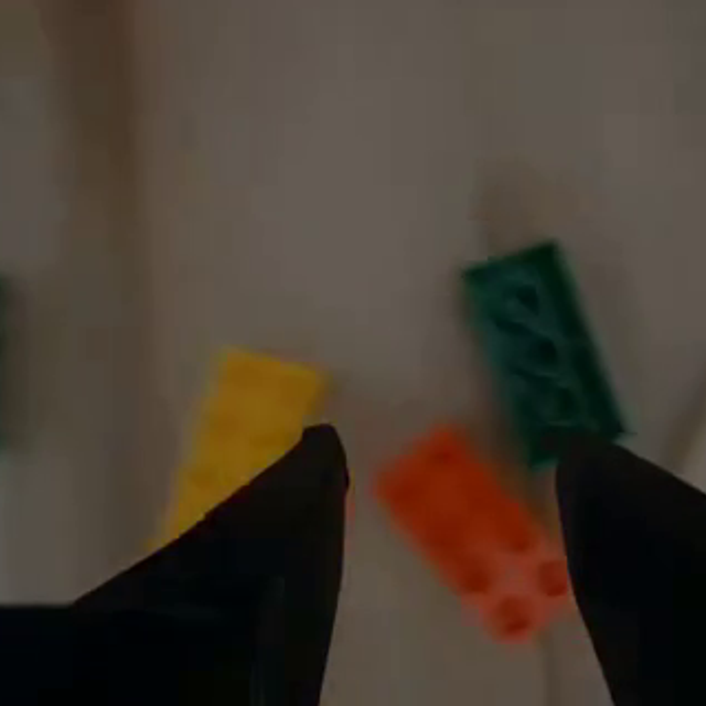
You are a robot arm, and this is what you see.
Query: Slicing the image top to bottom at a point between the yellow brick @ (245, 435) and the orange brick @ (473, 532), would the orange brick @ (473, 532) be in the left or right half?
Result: Right
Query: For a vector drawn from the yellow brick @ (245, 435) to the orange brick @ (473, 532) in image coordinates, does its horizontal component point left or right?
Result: Right
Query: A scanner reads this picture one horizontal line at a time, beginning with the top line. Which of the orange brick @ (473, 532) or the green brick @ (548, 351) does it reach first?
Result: The green brick
